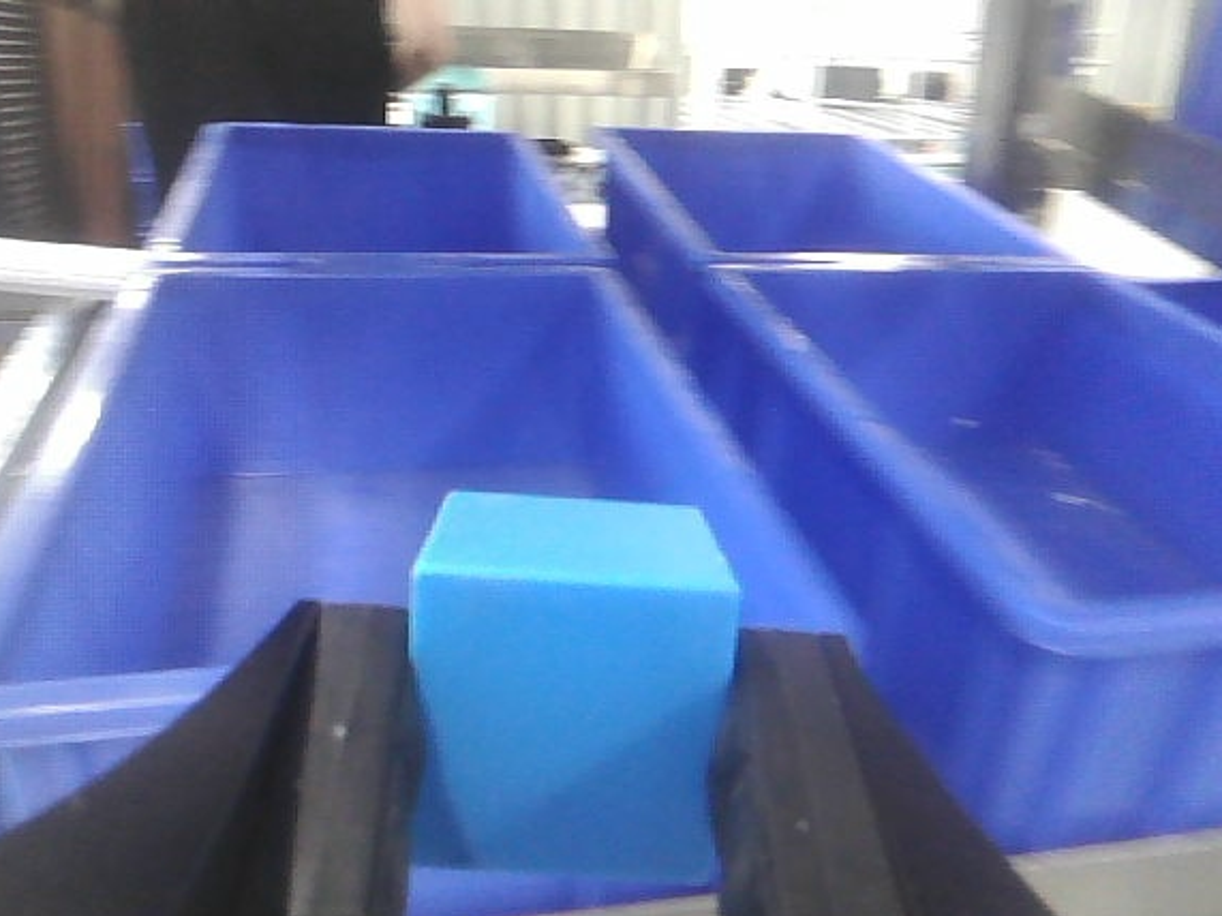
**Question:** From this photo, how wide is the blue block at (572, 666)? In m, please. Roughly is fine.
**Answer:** 0.03 m

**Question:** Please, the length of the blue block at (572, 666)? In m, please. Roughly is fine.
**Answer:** 0.05 m

